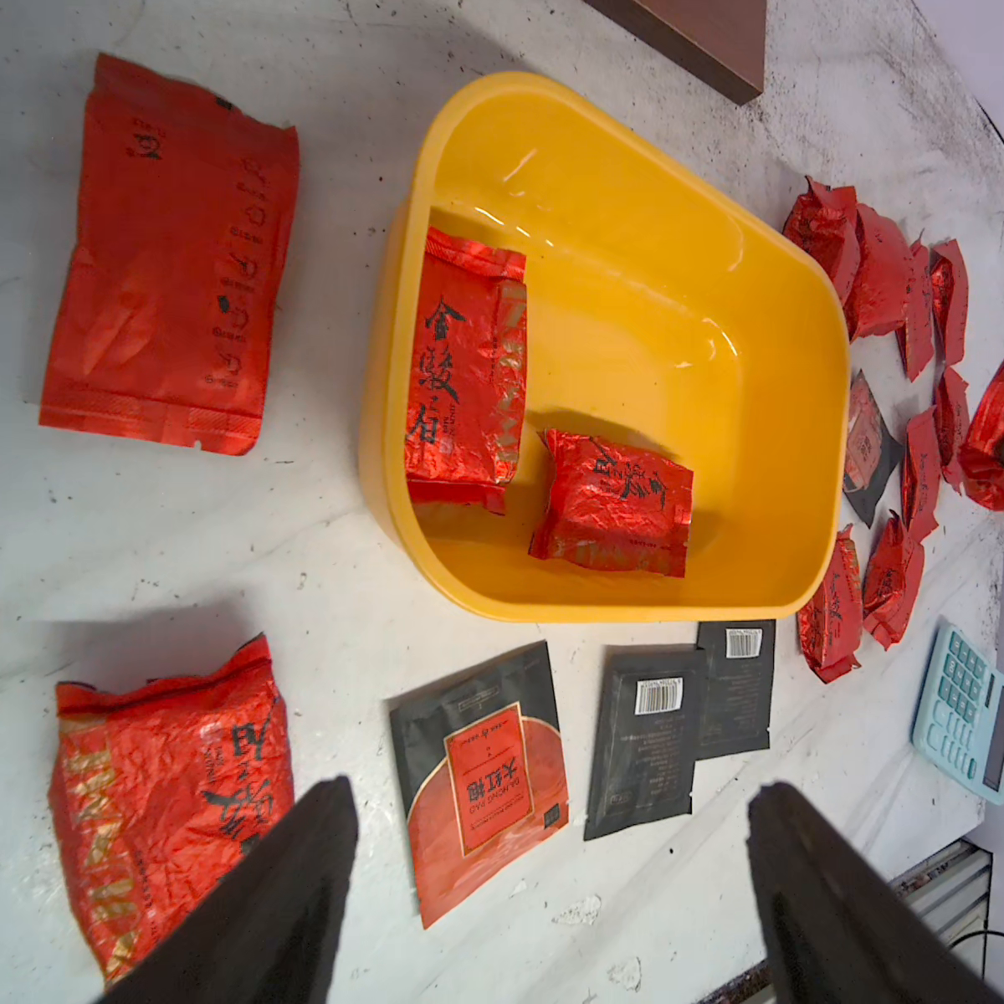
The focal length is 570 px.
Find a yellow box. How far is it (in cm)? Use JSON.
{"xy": [688, 329], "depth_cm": 31.5}
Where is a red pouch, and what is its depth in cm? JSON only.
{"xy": [186, 197], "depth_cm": 16.5}
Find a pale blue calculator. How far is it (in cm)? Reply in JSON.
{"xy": [972, 702], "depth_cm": 55.8}
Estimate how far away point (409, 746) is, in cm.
22.6
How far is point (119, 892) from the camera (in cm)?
15.7
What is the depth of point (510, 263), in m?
0.226
